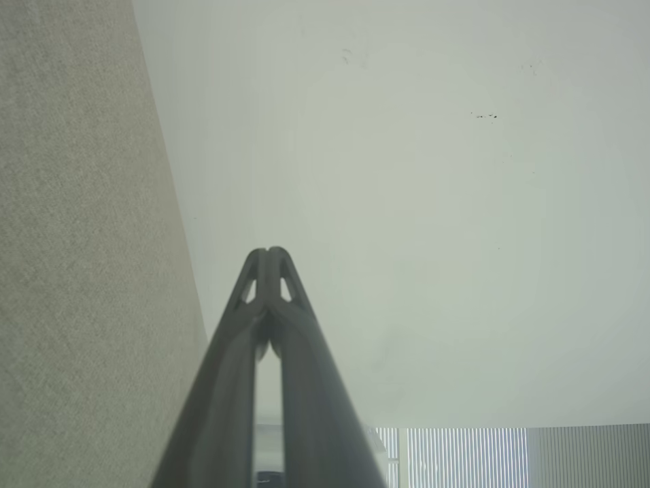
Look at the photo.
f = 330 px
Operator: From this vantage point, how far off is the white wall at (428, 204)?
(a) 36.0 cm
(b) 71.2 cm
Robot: b
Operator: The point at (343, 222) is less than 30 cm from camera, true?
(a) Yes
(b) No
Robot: b
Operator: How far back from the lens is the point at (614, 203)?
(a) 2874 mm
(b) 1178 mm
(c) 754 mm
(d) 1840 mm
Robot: c
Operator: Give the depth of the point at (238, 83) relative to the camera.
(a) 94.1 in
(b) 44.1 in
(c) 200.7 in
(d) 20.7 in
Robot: d
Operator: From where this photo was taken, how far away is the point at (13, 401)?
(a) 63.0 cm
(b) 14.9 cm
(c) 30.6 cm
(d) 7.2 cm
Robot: b
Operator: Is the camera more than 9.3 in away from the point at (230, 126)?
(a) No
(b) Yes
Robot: b
